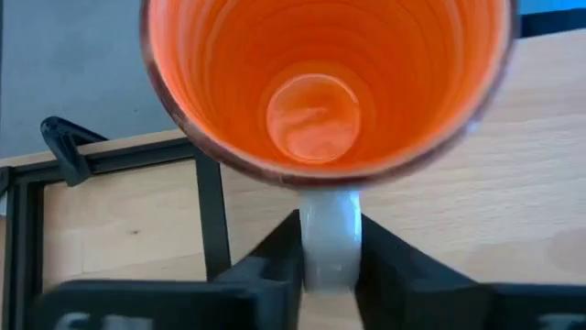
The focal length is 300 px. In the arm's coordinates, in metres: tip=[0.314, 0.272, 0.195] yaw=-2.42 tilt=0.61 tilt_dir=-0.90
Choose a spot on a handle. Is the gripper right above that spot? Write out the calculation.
Handle: at (330, 214)
Spot straight below the gripper: (323, 219)
Gap right in the picture ≈ -0.001 m
Gap up in the picture ≈ -0.001 m
Picture right, in the arm's axes = (cos(yaw), sin(yaw)) = (cos(-2.42), sin(-2.42)) = (-0.751, -0.661)
Picture up, in the arm's axes = (-sin(yaw), cos(yaw)) = (0.661, -0.751)
Move = gap right × picture right + gap up × picture up = -0.001 × (-0.751, -0.661) + (-0.001) × (0.661, -0.751) = (0.000, 0.001) m
New position = tip + move = (0.314, 0.272) + (0.000, 0.001) = (0.314, 0.273) m
Length of the move = √(0.000² + 0.001²) = 0.001 m
Lined up (within 0.02 m)? 0.001 < 0.02, so yes
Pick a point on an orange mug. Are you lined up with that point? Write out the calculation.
Orange mug: at (324, 92)
Spot straight below the gripper: (323, 219)
Gap right in the picture ≈ 0.004 m
Gap up in the picture ≈ 0.060 m
Picture right, in the arm's axes = (cos(yaw), sin(yaw)) = (cos(-2.42), sin(-2.42)) = (-0.751, -0.661)
Picture up, in the arm's axes = (-sin(yaw), cos(yaw)) = (0.661, -0.751)
Move = gap right × picture right + gap up × picture up = 0.004 × (-0.751, -0.661) + 0.060 × (0.661, -0.751) = (0.037, -0.048) m
New position = tip + move = (0.314, 0.272) + (0.037, -0.048) = (0.351, 0.224) m
Length of the move = √(0.037² + (-0.048)²) = 0.061 m
Lined up (within 0.02 m)? 0.061 ≥ 0.02, so no
